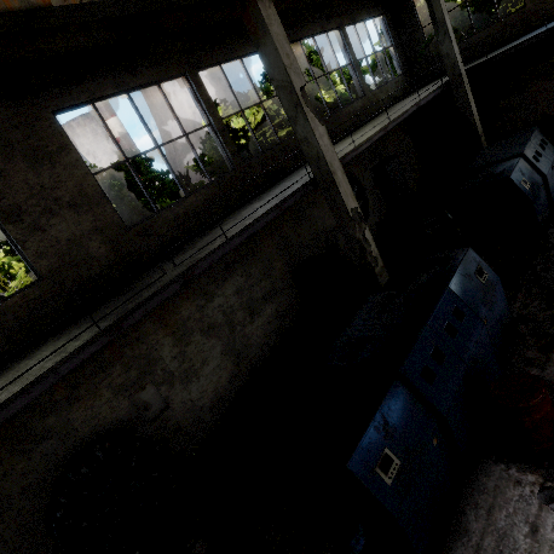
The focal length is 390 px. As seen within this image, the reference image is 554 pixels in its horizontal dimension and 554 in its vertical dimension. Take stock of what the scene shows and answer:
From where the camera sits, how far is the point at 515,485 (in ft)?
16.3

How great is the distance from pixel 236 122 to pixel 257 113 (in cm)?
121

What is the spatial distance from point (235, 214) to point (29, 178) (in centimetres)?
444

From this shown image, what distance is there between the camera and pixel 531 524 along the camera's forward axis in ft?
14.8

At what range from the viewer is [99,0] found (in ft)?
17.7

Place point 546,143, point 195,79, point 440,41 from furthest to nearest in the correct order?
point 440,41, point 546,143, point 195,79

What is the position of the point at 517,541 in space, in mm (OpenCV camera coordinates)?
(2771, 3066, 4414)

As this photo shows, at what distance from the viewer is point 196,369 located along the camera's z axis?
9031mm

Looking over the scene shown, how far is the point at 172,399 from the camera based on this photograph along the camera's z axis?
27.9 ft

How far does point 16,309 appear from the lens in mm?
6698

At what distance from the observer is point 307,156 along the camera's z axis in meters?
8.74

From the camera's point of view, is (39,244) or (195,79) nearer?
(39,244)

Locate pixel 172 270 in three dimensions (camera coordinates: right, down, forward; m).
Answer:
(-1.89, -0.11, 6.89)

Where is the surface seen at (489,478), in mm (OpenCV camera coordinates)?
(2869, 2740, 5204)

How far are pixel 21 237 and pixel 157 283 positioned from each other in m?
2.82

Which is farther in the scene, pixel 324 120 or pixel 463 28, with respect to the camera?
pixel 463 28

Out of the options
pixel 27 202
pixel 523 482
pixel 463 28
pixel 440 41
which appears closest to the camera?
pixel 523 482

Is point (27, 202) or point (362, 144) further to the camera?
point (362, 144)

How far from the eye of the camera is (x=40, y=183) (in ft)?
23.8

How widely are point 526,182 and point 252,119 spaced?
1348cm

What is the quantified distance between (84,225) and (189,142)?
11.7ft

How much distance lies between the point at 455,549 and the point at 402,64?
19397 mm

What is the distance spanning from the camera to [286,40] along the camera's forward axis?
26.4ft
